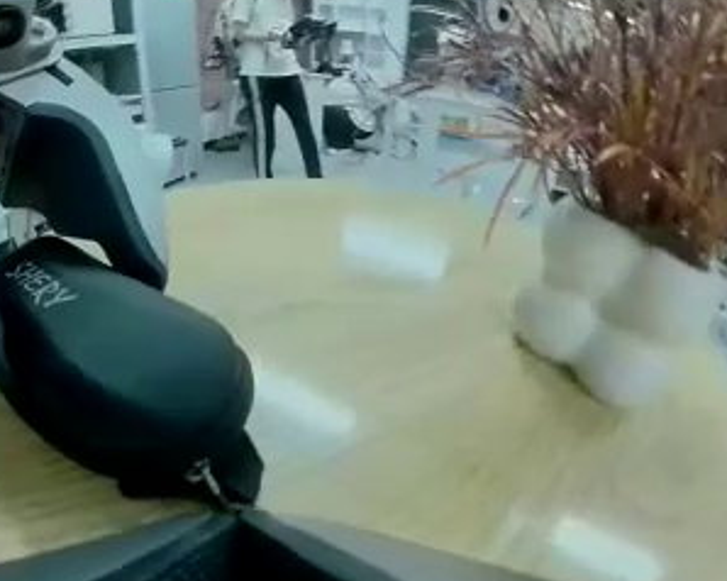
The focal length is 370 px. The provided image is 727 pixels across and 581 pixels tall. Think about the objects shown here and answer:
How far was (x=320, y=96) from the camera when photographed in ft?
9.522

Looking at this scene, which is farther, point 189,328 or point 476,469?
point 476,469

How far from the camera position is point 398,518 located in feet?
0.386

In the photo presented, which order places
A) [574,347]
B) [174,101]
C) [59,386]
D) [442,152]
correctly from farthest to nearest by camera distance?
[174,101]
[442,152]
[574,347]
[59,386]

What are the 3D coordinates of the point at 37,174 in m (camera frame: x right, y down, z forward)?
(-0.155, -0.064, 0.132)

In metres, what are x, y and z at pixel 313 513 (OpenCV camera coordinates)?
(-0.013, 0.075, 0.112)

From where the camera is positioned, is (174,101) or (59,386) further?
(174,101)

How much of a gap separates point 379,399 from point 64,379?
0.125 metres

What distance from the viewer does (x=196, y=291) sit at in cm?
20.3

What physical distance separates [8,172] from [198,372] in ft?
0.503

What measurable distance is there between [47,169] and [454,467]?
226 mm

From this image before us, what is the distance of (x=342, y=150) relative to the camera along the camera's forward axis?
356.3 cm

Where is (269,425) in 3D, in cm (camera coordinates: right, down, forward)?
(-3.6, 5.4, 13.7)

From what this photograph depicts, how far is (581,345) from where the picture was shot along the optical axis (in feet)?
0.593

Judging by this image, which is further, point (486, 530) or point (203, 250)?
point (203, 250)

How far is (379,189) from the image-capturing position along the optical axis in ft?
1.312

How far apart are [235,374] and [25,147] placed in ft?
0.473

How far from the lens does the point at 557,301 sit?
7.40 inches

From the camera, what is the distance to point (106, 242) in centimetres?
13.7

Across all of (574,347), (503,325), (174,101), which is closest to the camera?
(574,347)

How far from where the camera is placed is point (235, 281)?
0.712 feet

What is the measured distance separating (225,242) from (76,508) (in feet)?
0.677

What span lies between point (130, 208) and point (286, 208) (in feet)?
0.656
